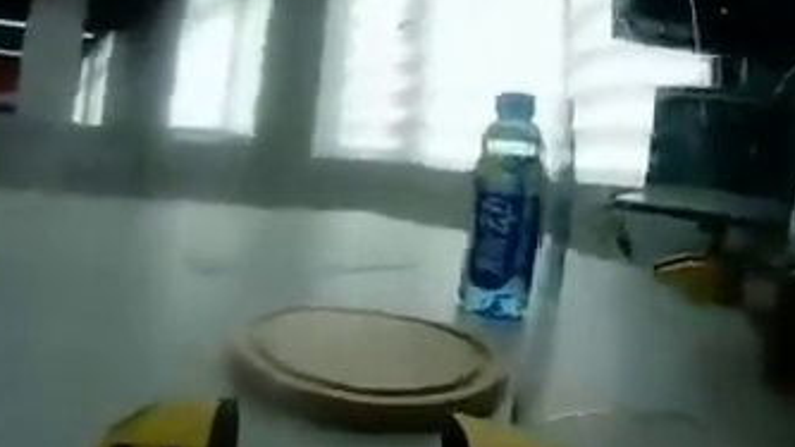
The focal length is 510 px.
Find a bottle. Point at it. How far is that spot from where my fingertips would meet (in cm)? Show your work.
Where the fingertips would meet: pixel (355, 394), depth ≈ 12.4 cm
Bottle: pixel (509, 168), depth ≈ 45.5 cm
Forward = object depth − fingertip depth = 45.5 − 12.4 = 33.1 cm
Right of the fingertips ≈ 13.6 cm
Down from the fingertips ≈ -7.8 cm
Distance = √(forward² + right² + down²) = √(33.1² + 13.6² + (-7.8)²) = 36.6 cm
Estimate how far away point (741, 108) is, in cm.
86.8
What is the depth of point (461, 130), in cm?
176.5
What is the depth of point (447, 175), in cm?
180.5
